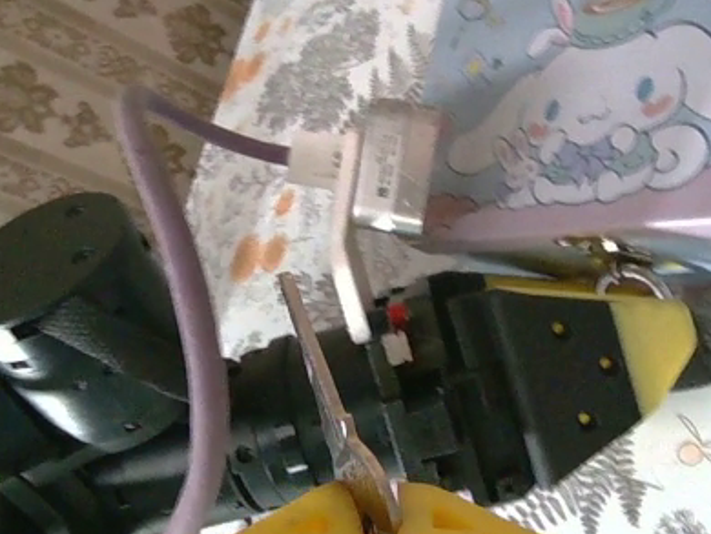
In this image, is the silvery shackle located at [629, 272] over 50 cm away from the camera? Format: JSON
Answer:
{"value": false}
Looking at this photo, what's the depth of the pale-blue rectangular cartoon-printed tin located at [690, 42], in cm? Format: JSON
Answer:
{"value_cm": 20.9}
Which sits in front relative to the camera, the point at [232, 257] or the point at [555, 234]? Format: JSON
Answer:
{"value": "point at [555, 234]"}
